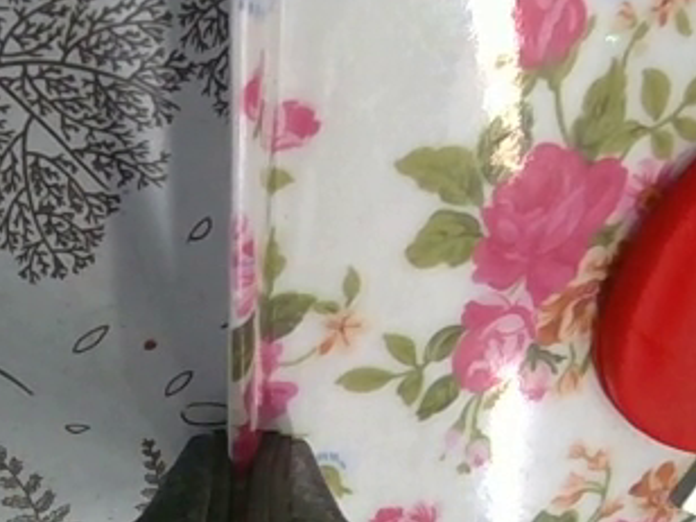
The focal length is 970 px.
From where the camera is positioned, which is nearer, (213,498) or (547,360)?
(213,498)

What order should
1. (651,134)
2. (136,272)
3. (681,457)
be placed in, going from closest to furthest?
(136,272), (651,134), (681,457)

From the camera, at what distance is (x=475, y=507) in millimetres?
173

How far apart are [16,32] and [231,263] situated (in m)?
0.04

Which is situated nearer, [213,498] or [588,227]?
[213,498]

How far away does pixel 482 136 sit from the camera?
13.9cm

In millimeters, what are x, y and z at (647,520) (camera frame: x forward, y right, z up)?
(194, 59, -52)

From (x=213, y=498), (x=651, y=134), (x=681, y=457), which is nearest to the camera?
(x=213, y=498)

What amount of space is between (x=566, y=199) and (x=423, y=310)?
0.03 meters

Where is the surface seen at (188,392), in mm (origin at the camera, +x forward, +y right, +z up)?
(141, -24, -19)

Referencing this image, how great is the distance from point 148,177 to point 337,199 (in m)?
0.03

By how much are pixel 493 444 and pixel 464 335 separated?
25 mm

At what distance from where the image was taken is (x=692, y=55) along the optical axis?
147 millimetres

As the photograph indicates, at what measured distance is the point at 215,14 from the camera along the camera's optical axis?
11.9 cm

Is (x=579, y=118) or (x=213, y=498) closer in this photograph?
(x=213, y=498)

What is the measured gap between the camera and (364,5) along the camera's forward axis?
0.12 meters

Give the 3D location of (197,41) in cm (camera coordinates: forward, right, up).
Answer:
(12.0, -1.9, 2.7)

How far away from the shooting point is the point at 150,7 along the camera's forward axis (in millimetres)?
115

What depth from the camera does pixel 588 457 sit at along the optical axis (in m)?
0.18

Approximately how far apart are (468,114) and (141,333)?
5.4cm

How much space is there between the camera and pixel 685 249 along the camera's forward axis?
156mm

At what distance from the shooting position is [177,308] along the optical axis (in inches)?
5.30

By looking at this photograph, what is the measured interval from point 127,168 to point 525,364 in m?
0.07
